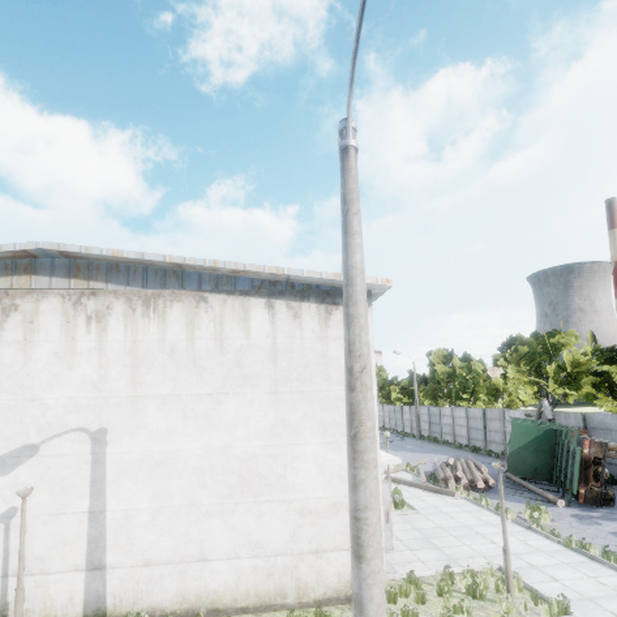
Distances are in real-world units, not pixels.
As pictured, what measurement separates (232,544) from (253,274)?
265 inches

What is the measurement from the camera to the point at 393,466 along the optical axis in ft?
96.3

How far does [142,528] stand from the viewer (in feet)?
31.1

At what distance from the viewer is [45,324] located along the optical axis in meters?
10.3

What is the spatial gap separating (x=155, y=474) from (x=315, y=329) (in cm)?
536

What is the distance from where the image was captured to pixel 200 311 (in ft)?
35.5

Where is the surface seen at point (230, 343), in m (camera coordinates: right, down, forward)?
(-2.01, 0.98, 10.72)

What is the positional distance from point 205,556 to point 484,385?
1515 inches

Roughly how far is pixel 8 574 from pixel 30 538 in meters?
0.88

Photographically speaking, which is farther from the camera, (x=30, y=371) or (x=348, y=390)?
(x=30, y=371)

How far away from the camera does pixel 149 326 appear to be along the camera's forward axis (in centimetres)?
1056

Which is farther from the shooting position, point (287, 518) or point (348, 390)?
point (287, 518)

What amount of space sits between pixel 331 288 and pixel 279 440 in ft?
13.9

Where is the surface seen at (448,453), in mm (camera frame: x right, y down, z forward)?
(12094, 12700, 35035)

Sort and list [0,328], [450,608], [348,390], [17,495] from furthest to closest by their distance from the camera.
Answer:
1. [0,328]
2. [450,608]
3. [17,495]
4. [348,390]

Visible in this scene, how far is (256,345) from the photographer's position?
1080cm

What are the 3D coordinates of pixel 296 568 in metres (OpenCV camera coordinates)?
(-0.28, 6.44, 9.70)

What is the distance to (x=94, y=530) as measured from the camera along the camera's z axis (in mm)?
9344

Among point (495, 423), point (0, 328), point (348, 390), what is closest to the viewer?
point (348, 390)

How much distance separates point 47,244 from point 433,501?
18664mm

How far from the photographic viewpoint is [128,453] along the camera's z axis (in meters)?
9.83

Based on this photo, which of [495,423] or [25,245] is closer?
[25,245]

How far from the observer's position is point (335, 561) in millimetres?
9845
